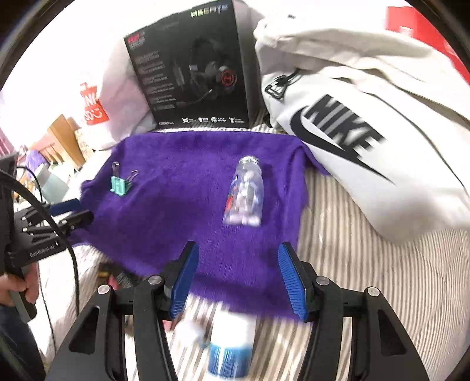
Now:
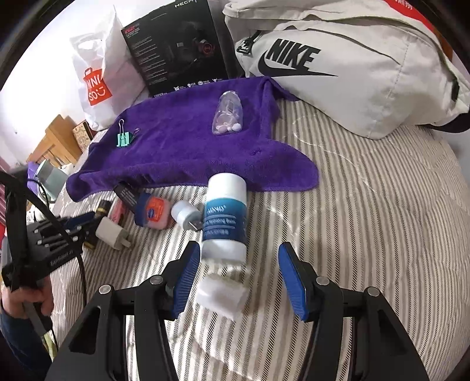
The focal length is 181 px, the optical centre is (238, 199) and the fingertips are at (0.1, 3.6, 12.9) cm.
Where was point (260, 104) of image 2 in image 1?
[287, 189]
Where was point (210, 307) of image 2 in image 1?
out of view
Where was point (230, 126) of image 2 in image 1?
[246, 218]
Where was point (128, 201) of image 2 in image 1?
[124, 286]
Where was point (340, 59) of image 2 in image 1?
[405, 162]
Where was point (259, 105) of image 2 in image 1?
[285, 189]
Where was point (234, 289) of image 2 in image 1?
out of view
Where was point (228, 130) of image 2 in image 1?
[244, 223]
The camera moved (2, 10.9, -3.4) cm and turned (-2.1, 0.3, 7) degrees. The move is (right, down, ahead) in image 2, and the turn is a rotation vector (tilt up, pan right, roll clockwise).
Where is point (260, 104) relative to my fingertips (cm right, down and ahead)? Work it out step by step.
Same point in image 1: (287, 189)
Lens distortion: too large to triangulate
Estimated depth ~ 23.6 cm
Right of the camera ~ 3.2 cm
Down from the camera ~ -13.8 cm
Offset = (right, down, depth) - fingertips = (3.2, -13.8, 23.6) - (0.1, 3.6, 12.9) = (3.1, -17.4, 10.7) cm
Between the fingers? no
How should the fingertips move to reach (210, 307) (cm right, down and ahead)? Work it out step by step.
Same point in image 1: out of view, so can't triangulate
Estimated depth ~ 11.0 cm
Right of the camera ~ -2.0 cm
Down from the camera ~ 7.6 cm
Offset = (right, down, depth) - fingertips = (-2.0, 7.6, 11.0) - (0.1, 3.6, 12.9) = (-2.1, 4.0, -1.9) cm
Between the fingers? no
